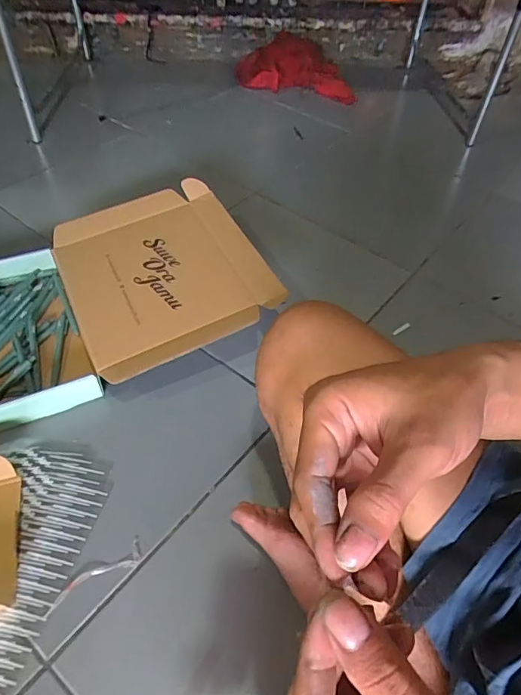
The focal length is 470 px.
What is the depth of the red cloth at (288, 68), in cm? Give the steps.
Edges: (235, 74), (354, 93)
Actual span ≈ 34.7 cm
Apparent span = √((354 − 235)² + (93 − 74)²) = 121 px
Distance = focal length × actual span ÷ apparent span = 470 × 34.7 ÷ 121 = 134.8 cm
